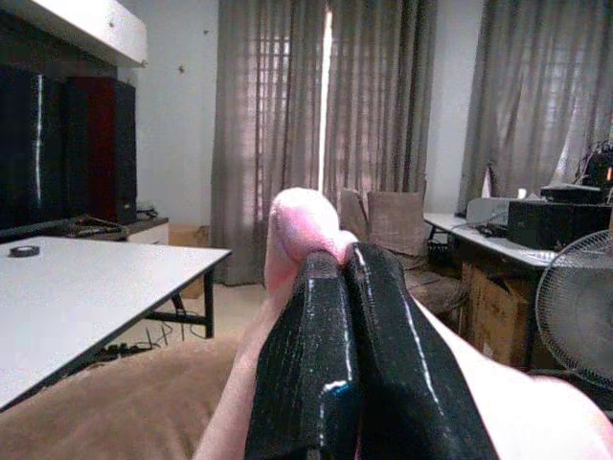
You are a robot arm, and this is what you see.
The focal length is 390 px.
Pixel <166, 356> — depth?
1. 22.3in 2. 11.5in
1.
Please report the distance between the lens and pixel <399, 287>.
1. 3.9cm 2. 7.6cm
2.
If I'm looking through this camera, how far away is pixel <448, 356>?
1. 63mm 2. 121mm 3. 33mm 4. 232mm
1.
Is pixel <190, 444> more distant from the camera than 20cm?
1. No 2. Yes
2.
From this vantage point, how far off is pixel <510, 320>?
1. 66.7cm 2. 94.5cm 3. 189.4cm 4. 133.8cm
4.
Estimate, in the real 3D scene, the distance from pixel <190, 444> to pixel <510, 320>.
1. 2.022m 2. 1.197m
2.
